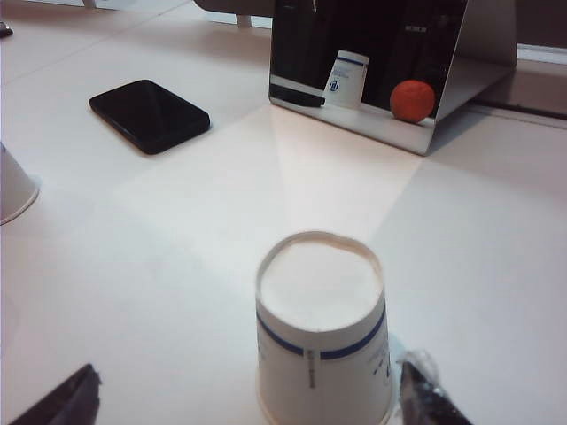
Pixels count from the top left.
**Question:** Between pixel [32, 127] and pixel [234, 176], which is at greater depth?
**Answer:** Pixel [32, 127]

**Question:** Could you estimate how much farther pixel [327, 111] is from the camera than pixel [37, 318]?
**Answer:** Approx. 0.153 meters

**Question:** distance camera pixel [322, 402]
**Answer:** Approx. 0.171 meters

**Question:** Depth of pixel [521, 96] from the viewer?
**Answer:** Approx. 0.429 meters

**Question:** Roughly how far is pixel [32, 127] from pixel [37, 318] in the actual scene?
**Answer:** Approx. 0.293 meters

